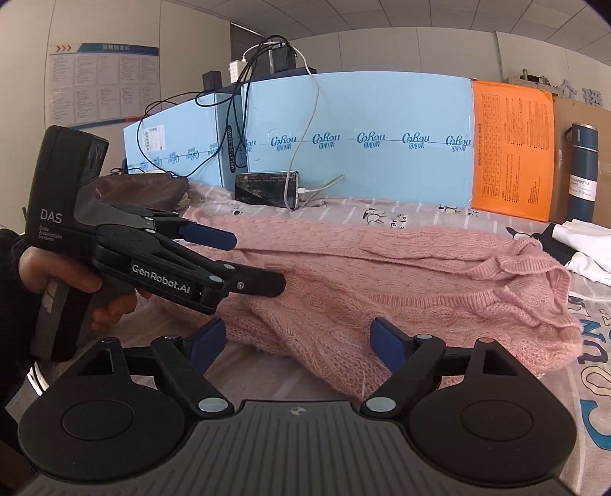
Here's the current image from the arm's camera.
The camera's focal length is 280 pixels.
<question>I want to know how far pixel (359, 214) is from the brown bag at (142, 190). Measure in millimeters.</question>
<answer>472 millimeters</answer>
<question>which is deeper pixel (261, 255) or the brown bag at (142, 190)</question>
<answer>The brown bag at (142, 190)</answer>
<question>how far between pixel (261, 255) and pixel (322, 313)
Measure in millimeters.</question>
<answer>146 millimeters</answer>
